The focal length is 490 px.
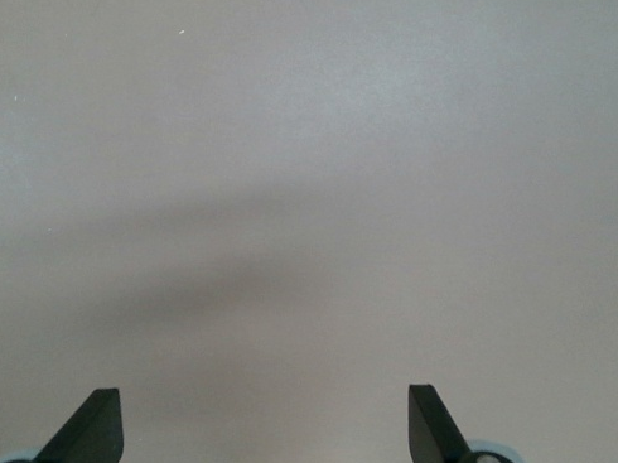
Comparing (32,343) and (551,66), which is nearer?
(551,66)

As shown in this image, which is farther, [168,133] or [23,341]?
[23,341]

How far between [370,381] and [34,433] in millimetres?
434

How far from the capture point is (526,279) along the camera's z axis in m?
0.593

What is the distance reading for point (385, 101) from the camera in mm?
551

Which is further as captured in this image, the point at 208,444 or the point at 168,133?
the point at 208,444

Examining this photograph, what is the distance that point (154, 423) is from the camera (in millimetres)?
621

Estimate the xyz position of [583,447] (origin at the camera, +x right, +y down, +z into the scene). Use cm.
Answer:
(35.3, 27.7, 63.7)

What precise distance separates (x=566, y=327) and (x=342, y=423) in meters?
0.302

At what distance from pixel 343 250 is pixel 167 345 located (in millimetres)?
247

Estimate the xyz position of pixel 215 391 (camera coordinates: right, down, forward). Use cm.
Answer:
(-11.8, 20.1, 61.5)

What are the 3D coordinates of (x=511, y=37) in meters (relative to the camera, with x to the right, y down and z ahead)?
(0.226, -0.217, 0.540)

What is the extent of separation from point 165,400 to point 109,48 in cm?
42.8

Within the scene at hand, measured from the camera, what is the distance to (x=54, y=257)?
0.579 metres

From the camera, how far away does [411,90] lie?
0.549m

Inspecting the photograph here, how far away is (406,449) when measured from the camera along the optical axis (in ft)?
2.079

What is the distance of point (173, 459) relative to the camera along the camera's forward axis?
0.632 m

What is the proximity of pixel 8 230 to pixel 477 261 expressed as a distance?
56.2 cm

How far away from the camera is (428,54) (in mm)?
542

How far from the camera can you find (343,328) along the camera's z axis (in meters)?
0.601

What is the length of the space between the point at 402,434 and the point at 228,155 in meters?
0.412
